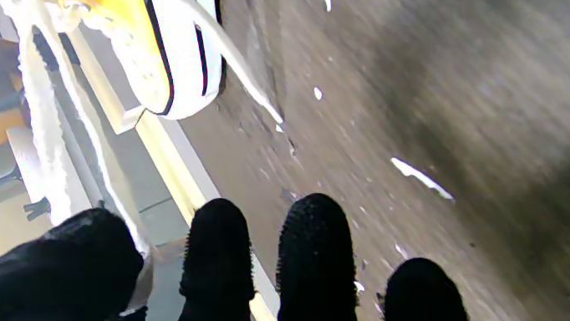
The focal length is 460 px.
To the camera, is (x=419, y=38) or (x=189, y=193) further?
(x=189, y=193)

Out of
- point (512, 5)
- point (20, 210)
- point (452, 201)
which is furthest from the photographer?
point (20, 210)

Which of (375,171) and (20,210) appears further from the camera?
(20,210)

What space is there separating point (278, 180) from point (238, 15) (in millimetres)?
105

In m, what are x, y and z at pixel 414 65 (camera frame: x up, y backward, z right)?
(0.021, -0.112, 0.028)

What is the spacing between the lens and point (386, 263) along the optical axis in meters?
0.183

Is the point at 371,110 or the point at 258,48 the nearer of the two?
the point at 371,110

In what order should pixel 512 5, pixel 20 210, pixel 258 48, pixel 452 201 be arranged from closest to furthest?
pixel 512 5 < pixel 452 201 < pixel 258 48 < pixel 20 210

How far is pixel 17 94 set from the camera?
66.4 centimetres

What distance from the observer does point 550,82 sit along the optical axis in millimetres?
82

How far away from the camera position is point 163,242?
55.3cm

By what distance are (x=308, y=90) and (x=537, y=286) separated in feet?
0.314

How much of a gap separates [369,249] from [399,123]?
79mm

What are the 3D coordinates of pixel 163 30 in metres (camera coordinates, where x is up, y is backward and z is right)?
(0.061, -0.215, -0.058)

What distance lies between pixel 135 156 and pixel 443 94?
55.9cm

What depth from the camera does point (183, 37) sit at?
0.223 metres

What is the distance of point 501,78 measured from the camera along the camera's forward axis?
9.1cm

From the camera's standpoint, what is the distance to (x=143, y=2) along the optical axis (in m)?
0.194

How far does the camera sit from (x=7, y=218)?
1.858 ft

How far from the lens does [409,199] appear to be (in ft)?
0.465

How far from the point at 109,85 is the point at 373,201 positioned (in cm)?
59.9

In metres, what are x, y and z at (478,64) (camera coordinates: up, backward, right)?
(0.017, -0.094, 0.035)
